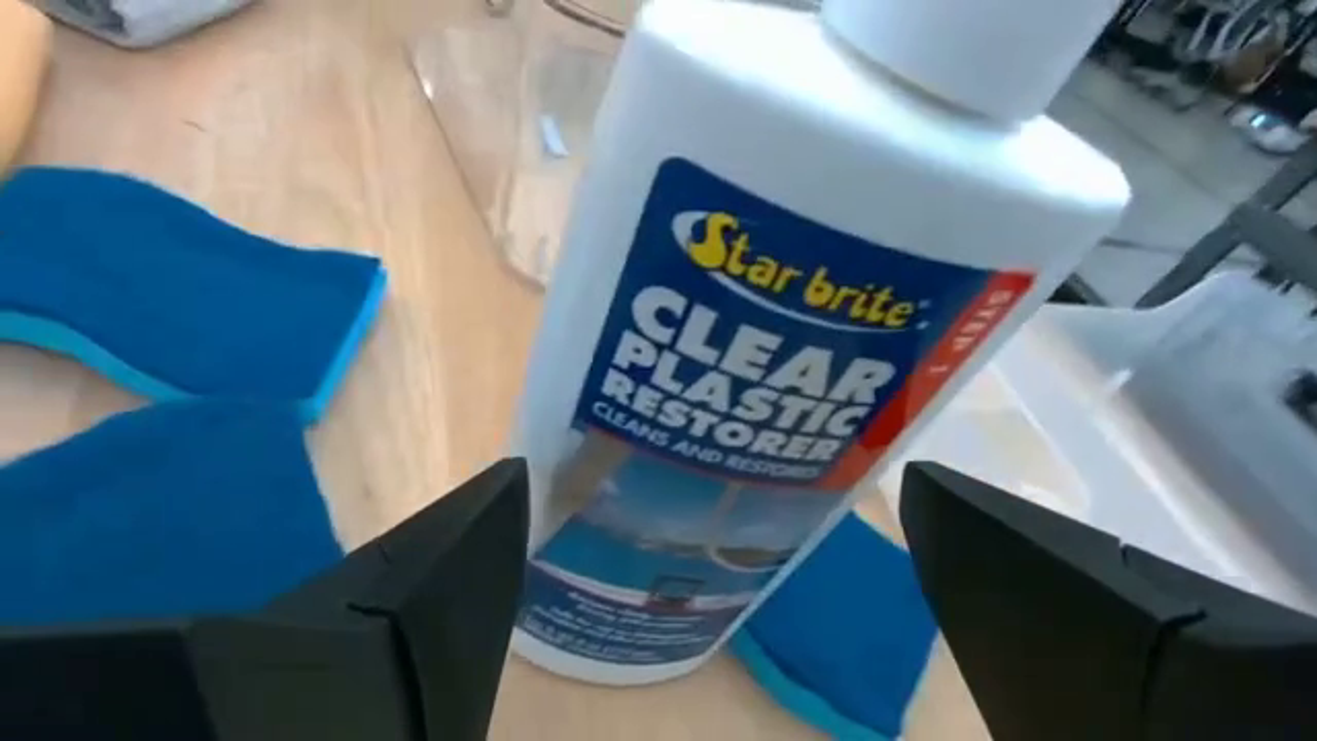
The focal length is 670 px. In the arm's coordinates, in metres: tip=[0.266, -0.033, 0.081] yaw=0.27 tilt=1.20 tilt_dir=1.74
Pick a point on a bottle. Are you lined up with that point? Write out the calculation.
Bottle: at (793, 392)
Going straight down, the gripper lands at: (725, 486)
Error right in the picture ≈ 0.003 m
Error up in the picture ≈ 0.001 m
Picture right, in the arm's axes = (cos(yaw), sin(yaw)) = (cos(0.27), sin(0.27)) = (0.964, 0.267)
Picture up, in the arm's axes = (-sin(yaw), cos(yaw)) = (-0.267, 0.964)
Move = error right × picture right + error up × picture up = 0.003 × (0.964, 0.267) + 0.001 × (-0.267, 0.964) = (0.003, 0.002) m
Target = tip + move = (0.266, -0.033) + (0.003, 0.002) = (0.269, -0.031) m
Length of the move = √(0.003² + 0.002²) = 0.004 m
Lined up (within 0.02 m)? 0.004 < 0.02, so yes
